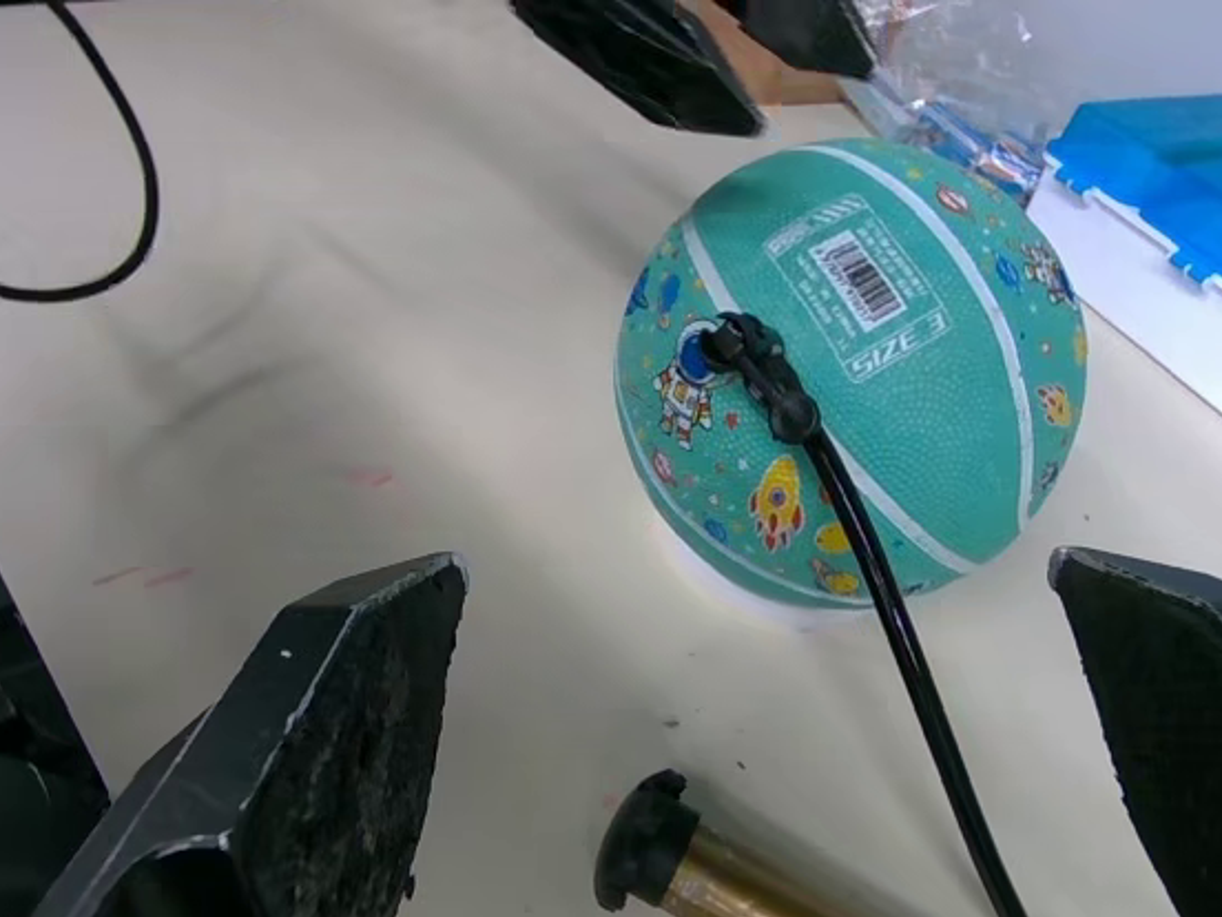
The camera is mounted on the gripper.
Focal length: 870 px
Prompt: Give me the width of the ball, please. Give it in millimetres. No need to be exact.
Response: About 160 millimetres.

